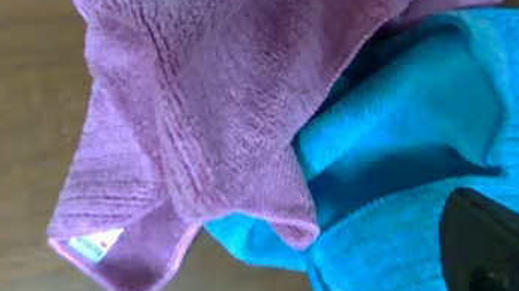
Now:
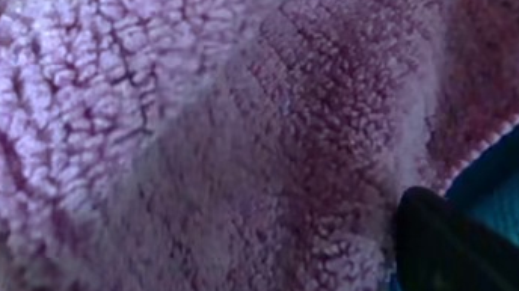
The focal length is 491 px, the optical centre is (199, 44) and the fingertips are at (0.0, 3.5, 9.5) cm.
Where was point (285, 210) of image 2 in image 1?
[248, 95]
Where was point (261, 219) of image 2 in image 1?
[238, 98]
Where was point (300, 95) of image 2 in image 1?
[255, 50]
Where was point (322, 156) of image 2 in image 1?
[264, 74]
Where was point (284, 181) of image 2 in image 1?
[248, 84]
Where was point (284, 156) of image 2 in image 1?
[248, 74]
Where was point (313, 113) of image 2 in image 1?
[260, 57]
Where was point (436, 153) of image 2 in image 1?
[321, 77]
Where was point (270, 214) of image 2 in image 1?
[241, 96]
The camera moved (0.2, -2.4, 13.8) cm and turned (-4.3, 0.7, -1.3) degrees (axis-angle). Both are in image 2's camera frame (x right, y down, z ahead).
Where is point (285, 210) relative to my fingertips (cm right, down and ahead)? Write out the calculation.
Match in image 1: (248, 95)
Lens distortion: small
Corrected for the turn = (248, 95) rotated by (4.3, -0.7, 1.3) degrees = (241, 59)
Parallax in y = 59 - 210 = -151 px
Pixels from centre = 59 - 44 = 15 px
Depth = (focal length * move down - pixels from centre * move ahead) / parallax = (491 * (-2.4) - 15 * 13.8) / (-151) = (-1178.4 - 207) / (-151) = -1385.4 / (-151) = 9.2 cm
Right of the camera = (x - centre x) * depth / focal length = (285 - 199) * 9.2 / 491 = 1.6 cm
Down from the camera = (y - centre y) * depth / focal length = (210 - 44) * 9.2 / 491 = 3.1 cm
Offset = (right, down, depth) - fingertips = (1.6, 3.1, 9.2) - (0.0, 3.5, 9.5) = (1.6, -0.4, -0.3) cm
Is that point where the fingertips would close? yes
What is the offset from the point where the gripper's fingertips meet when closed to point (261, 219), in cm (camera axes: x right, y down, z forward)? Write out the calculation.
Match in image 1: (238, 98)
Lens distortion: small
Corrected for the turn = (238, 98) rotated by (4.3, -0.7, 1.3) degrees = (231, 62)
Parallax in y = 62 - 219 = -157 px
Pixels from centre = 62 - 44 = 18 px
Depth = (focal length * move down - pixels from centre * move ahead) / parallax = (491 * (-2.4) - 18 * 13.8) / (-157) = (-1178.4 - 248.4) / (-157) = -1426.8 / (-157) = 9.1 cm
Right of the camera = (x - centre x) * depth / focal length = (261 - 199) * 9.1 / 491 = 1.1 cm
Down from the camera = (y - centre y) * depth / focal length = (219 - 44) * 9.1 / 491 = 3.2 cm
Offset = (right, down, depth) - fingertips = (1.1, 3.2, 9.1) - (0.0, 3.5, 9.5) = (1.1, -0.3, -0.4) cm
Is that point where the fingertips would close? yes
